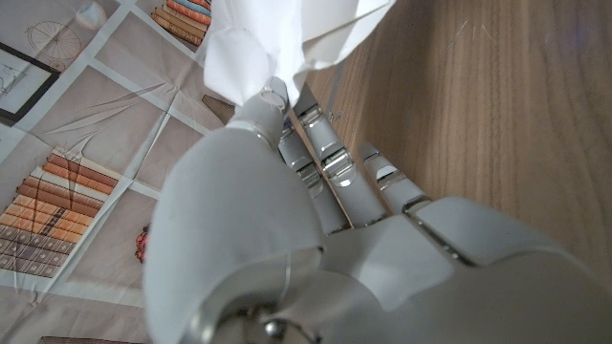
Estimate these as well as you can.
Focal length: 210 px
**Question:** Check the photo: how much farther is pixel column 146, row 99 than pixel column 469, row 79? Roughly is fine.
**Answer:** approximately 10 in

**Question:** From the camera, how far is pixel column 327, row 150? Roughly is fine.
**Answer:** approximately 5 in

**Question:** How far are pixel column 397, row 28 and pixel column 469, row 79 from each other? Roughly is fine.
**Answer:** approximately 7 in

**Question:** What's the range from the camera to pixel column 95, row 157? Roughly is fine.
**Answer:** approximately 16 in

